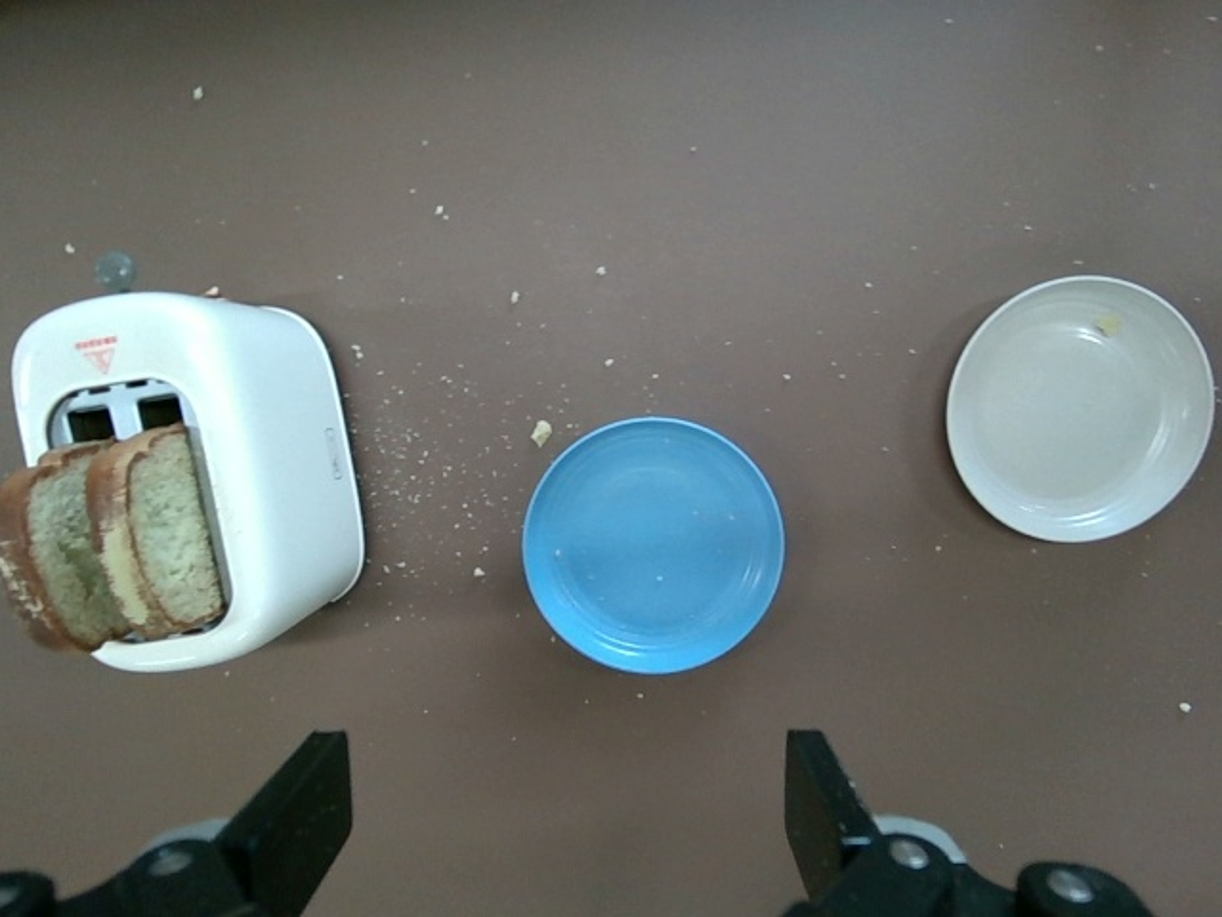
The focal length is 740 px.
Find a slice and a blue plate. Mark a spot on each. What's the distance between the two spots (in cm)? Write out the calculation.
Slice: pixel (142, 488), depth ≈ 38.1 cm
Blue plate: pixel (655, 533), depth ≈ 58.0 cm
Gap across the image ≈ 28.0 cm
Depth gap = 58.0 - 38.1 = 19.9 cm
Total distance = √(gap across the image² + depth gap²) = √(28.0² + 19.9²) = 34.4 cm
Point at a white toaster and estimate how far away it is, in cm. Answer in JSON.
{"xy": [125, 363], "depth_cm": 41.5}
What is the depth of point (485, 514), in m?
0.586
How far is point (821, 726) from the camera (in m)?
0.601
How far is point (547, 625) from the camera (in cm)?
59.5
